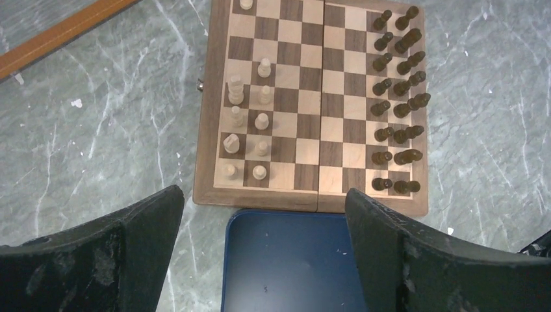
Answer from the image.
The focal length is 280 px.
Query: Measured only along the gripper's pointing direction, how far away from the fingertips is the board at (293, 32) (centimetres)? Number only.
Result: 26.9
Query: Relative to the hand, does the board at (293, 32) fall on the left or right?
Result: right
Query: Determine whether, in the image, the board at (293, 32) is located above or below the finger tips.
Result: above
